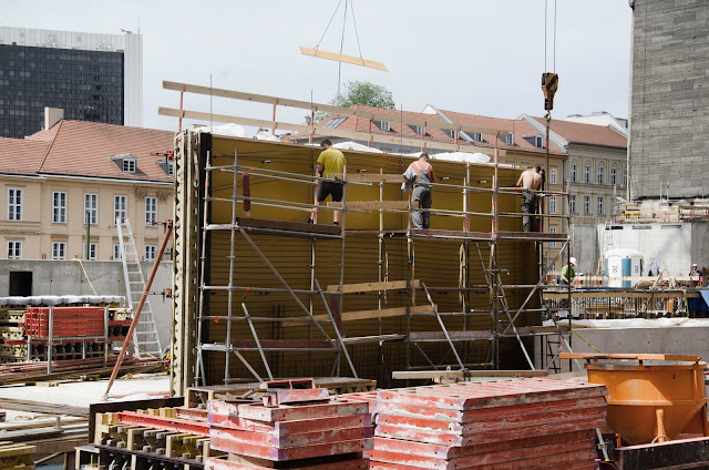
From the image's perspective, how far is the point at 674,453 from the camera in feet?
47.1

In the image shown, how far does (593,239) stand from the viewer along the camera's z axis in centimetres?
6775

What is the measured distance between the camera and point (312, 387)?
12.4 m

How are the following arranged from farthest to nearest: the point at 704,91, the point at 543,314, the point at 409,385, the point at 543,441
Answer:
the point at 704,91 > the point at 543,314 > the point at 409,385 > the point at 543,441

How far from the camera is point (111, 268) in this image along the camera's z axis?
29.4 m

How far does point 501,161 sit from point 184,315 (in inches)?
505

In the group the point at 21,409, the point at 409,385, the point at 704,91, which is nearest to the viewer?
the point at 21,409

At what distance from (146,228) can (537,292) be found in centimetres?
4382

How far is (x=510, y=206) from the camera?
2170 cm

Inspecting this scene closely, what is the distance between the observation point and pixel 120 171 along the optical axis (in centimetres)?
6109

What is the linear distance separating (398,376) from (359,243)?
3169 mm

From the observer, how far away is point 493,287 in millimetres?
19812

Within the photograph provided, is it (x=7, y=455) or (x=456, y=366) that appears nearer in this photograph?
(x=7, y=455)

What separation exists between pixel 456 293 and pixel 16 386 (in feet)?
31.5

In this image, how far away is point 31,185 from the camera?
5766cm

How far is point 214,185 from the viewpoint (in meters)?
17.0

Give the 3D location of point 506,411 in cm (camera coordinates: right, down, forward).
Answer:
(176, 204, 1148)

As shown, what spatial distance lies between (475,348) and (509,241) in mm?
2378

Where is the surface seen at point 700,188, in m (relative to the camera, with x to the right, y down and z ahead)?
(21.57, -2.86, 62.00)

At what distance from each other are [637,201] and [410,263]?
164 feet

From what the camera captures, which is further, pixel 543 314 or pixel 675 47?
pixel 675 47

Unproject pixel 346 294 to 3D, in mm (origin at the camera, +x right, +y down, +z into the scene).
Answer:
(-155, 1104, 18531)
